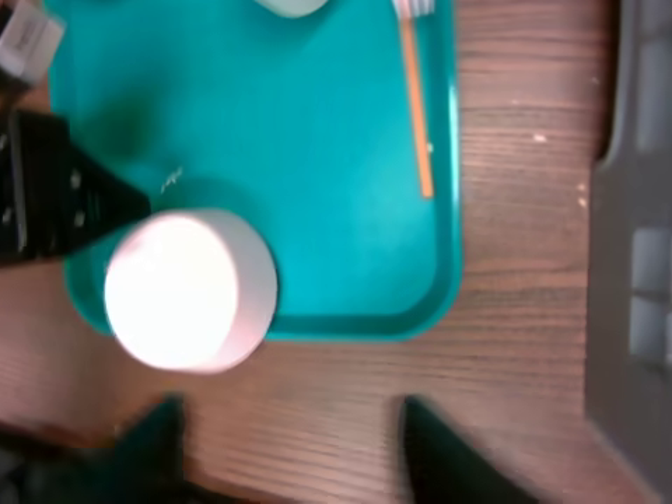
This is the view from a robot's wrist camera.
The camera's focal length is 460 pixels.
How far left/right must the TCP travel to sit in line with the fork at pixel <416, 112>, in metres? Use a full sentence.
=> For the fingers to line up with the fork at pixel <416, 112>, the hand should shift 0.078 metres to the right.
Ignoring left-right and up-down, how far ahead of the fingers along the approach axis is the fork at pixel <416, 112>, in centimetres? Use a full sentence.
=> The gripper's remaining advance to be level with the fork at pixel <416, 112> is 22.3 centimetres.
